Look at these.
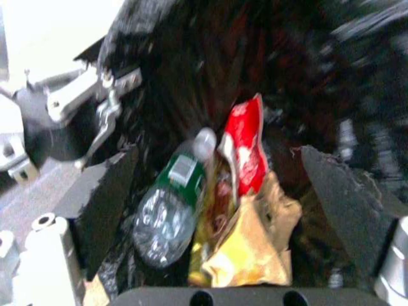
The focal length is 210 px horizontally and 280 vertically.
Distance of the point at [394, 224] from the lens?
2.7in
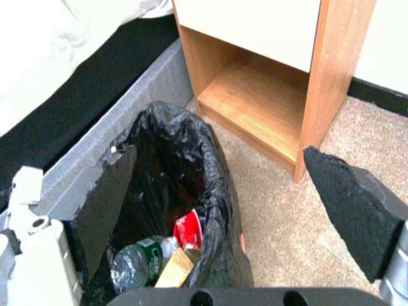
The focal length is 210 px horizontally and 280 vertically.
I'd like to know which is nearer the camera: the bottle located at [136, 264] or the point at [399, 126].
the bottle located at [136, 264]
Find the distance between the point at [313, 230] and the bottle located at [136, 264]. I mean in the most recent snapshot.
16.6in
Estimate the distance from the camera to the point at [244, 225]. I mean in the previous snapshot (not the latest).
9.1in
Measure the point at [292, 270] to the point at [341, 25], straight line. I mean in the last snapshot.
15.7in
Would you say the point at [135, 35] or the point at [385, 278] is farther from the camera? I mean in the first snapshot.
the point at [135, 35]
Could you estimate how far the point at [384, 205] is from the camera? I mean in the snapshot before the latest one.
2.9in
